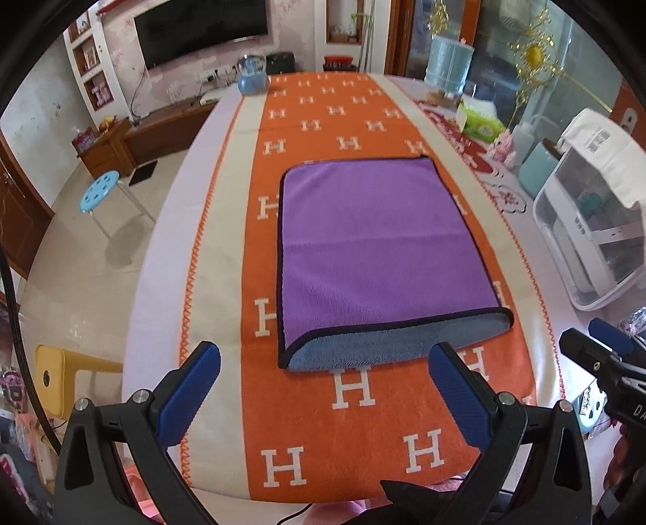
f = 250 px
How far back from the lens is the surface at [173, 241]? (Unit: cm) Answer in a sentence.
That's 33.7 centimeters.
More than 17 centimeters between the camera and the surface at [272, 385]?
Yes
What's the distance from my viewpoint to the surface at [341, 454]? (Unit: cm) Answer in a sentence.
I'd estimate 20.4 centimeters.
